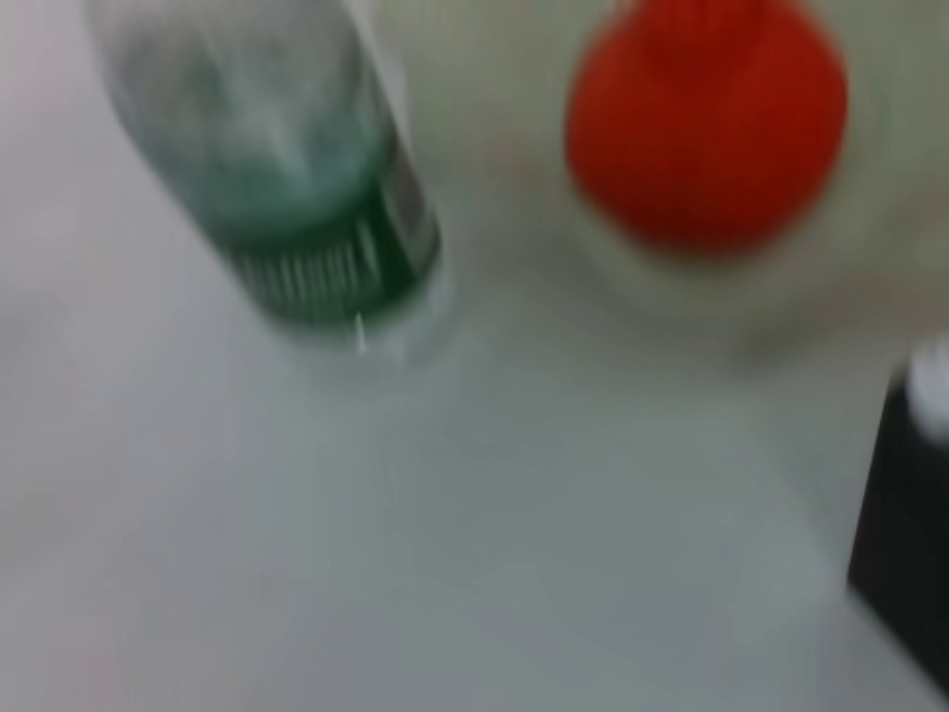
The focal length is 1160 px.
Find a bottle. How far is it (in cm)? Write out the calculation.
Location: (251, 101)
Edge pixels: (183, 207), (394, 121)
Size in the image = sqrt((394 - 183)^2 + (207 - 121)^2) = 228 px
Actual size: about 5.4 cm
Depth = focal length * actual size / size in the image = 1160 * 5.4 / 228 = 27.5 cm
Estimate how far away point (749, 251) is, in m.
0.340
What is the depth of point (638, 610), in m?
0.308
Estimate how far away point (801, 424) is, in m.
0.329
